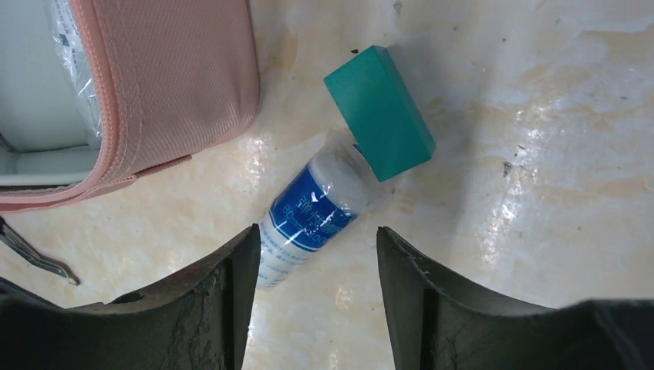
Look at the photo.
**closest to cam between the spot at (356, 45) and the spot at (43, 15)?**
the spot at (356, 45)

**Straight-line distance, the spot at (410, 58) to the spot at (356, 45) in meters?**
~0.025 meters

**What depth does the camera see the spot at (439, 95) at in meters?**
~0.147 meters

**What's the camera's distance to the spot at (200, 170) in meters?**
~0.210 meters

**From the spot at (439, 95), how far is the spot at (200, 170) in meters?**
~0.147 meters

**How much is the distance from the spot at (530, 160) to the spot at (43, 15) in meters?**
~0.284 meters

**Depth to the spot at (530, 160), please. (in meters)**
~0.142 meters

